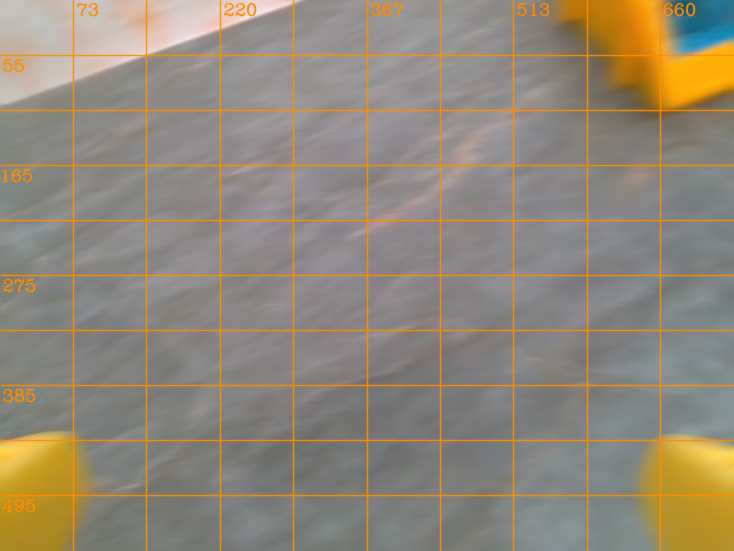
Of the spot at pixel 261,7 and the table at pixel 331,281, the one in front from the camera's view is the table at pixel 331,281.
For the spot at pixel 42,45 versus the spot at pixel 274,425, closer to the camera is the spot at pixel 274,425.
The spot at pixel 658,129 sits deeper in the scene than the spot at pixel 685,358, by 3.3 in.
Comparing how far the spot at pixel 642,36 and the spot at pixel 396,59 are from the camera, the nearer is the spot at pixel 642,36.
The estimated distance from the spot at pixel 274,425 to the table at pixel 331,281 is 3.8 in.
